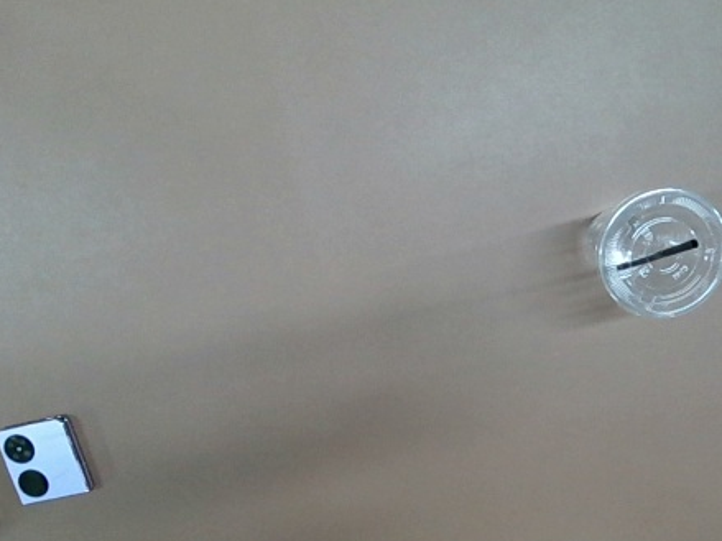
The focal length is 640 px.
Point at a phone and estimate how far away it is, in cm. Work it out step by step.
Pixel: (41, 449)
Edge pixels: (31, 421), (57, 497)
Apparent size = √((57 − 31)² + (497 − 421)²) = 80 px
Physical size ≈ 8.5 cm
Depth = focal length × physical size / apparent size = 640 × 8.5 / 80 = 68.0 cm
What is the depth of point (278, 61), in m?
0.576
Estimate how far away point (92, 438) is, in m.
0.669
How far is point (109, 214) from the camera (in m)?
0.611
